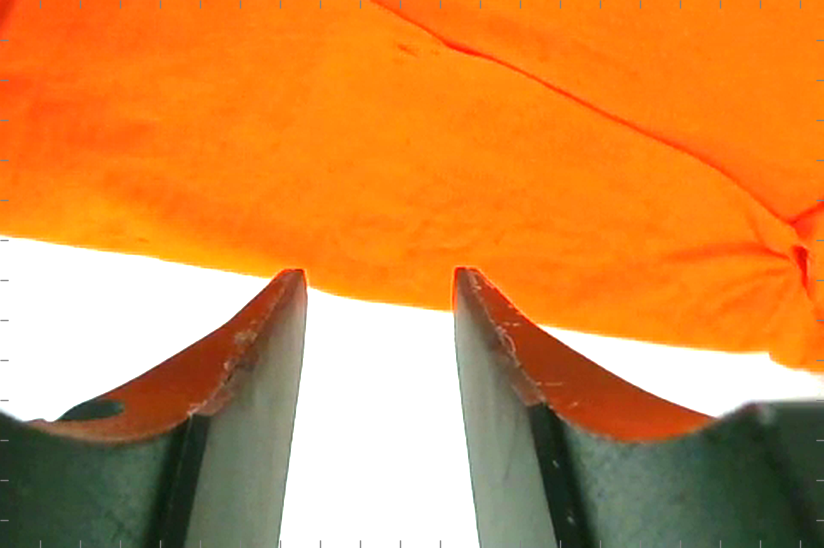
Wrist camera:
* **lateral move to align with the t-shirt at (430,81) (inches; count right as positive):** 0.8
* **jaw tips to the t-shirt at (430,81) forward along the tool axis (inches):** 4.0
